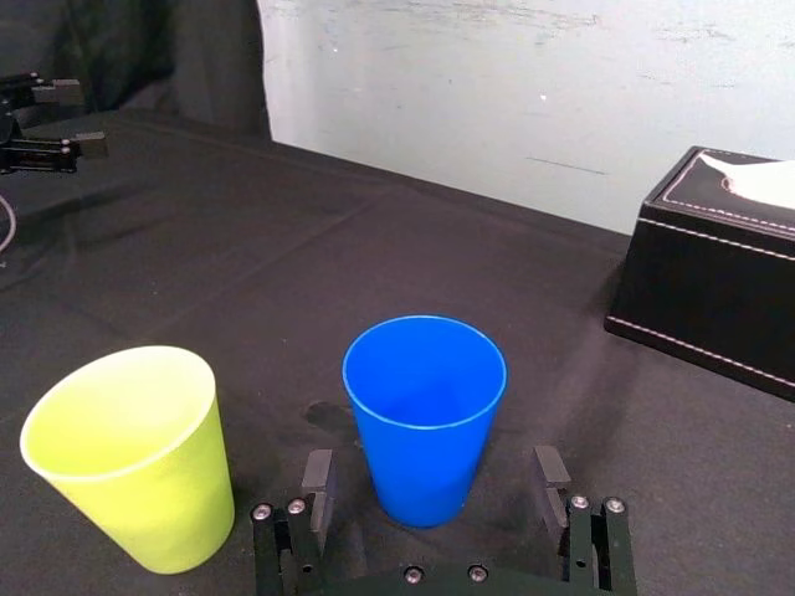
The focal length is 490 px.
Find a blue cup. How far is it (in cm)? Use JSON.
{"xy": [426, 409], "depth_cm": 24.1}
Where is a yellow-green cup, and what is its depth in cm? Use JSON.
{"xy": [129, 452], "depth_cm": 21.0}
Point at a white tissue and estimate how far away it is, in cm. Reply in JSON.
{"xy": [758, 181], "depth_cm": 29.0}
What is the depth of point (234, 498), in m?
0.235
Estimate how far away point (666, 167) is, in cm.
63.7
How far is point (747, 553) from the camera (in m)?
0.213
